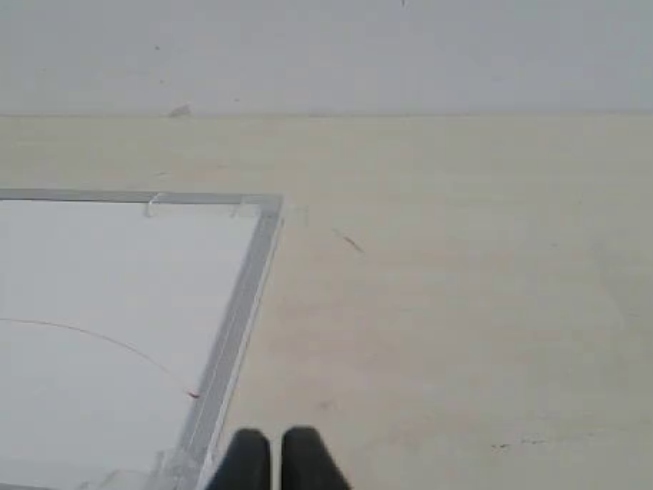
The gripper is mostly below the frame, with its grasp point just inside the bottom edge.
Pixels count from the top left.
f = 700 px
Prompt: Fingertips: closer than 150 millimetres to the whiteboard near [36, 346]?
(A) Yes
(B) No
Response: B

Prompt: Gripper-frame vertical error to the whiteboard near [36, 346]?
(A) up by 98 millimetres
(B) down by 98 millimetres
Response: B

